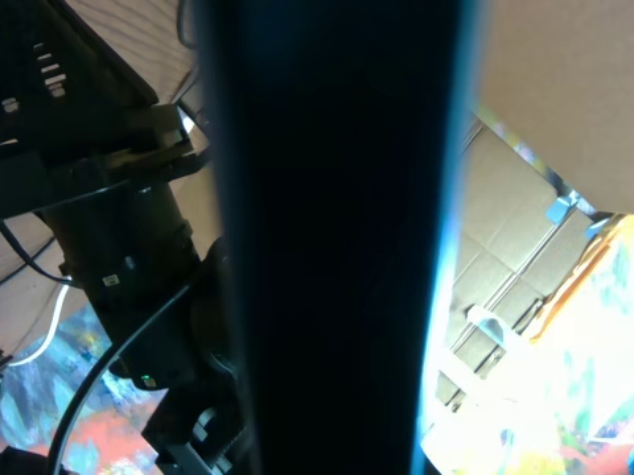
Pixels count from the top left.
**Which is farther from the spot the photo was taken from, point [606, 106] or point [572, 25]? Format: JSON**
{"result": "point [606, 106]"}

